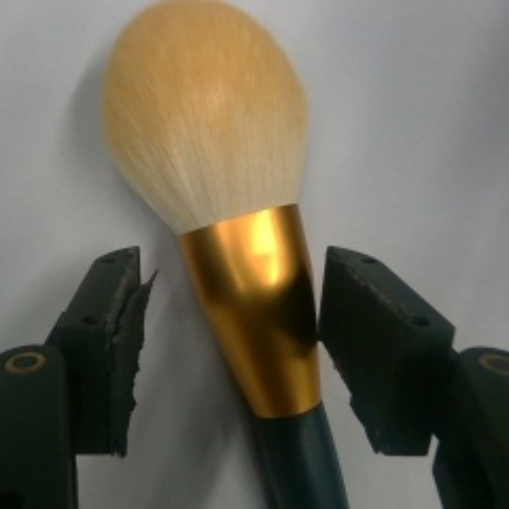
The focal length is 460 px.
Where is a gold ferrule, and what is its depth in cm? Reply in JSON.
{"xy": [244, 253], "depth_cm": 8.7}
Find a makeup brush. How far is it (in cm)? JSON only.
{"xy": [204, 98], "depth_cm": 7.9}
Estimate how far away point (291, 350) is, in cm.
9.0
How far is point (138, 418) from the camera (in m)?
0.114
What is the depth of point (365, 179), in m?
0.128
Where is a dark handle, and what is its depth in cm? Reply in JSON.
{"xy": [293, 440], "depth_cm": 9.1}
